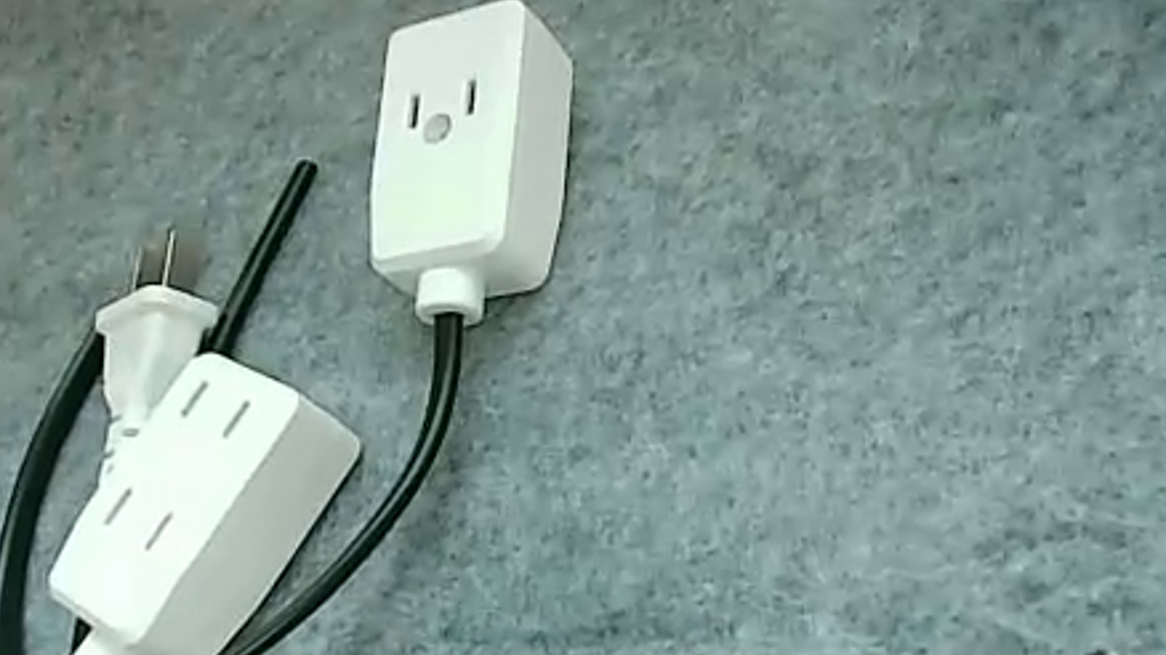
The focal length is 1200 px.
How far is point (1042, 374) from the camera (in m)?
0.171
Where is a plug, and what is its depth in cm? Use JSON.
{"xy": [469, 166], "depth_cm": 20.0}
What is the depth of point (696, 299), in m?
0.196
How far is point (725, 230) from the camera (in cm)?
20.0
